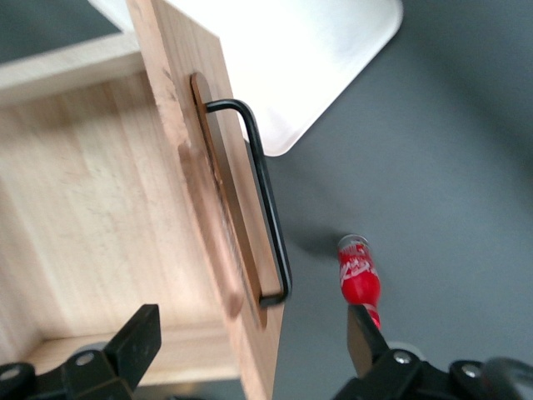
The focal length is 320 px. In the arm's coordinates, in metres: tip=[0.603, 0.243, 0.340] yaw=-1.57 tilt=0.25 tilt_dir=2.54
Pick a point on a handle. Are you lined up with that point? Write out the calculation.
Handle: pixel (271, 209)
Where the gripper would land: (274, 235)
Offset right in the image ≈ -0.001 m
Offset up in the image ≈ 0.020 m
Image right, in the arm's axes = (cos(yaw), sin(yaw)) = (cos(-1.57), sin(-1.57)) = (0.001, -1.000)
Image up, in the arm's axes = (-sin(yaw), cos(yaw)) = (1.000, 0.001)
Move = offset right * image right + offset up * image up = -0.001 * (0.001, -1.000) + 0.020 * (1.000, 0.001) = (0.020, 0.001) m
Target = tip + move = (0.603, 0.243) + (0.020, 0.001) = (0.623, 0.244) m
Length of the move = sqrt(0.020^2 + 0.001^2) = 0.02002 m
Lined up (within 0.02 m)? 0.02002 >= 0.02, so no
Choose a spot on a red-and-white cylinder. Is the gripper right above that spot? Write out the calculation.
Red-and-white cylinder: pixel (357, 280)
Where the gripper would land: (274, 235)
Offset right in the image ≈ 0.085 m
Offset up in the image ≈ -0.132 m
Image right, in the arm's axes = (cos(yaw), sin(yaw)) = (cos(-1.57), sin(-1.57)) = (0.001, -1.000)
Image up, in the arm's axes = (-sin(yaw), cos(yaw)) = (1.000, 0.001)
Move = offset right * image right + offset up * image up = 0.085 * (0.001, -1.000) + (-0.132) * (1.000, 0.001) = (-0.132, -0.085) m
Target = tip + move = (0.603, 0.243) + (-0.132, -0.085) = (0.471, 0.158) m
Length of the move = sqrt((-0.132)^2 + (-0.085)^2) = 0.157 m
Lined up (within 0.02 m)? 0.157 >= 0.02, so no
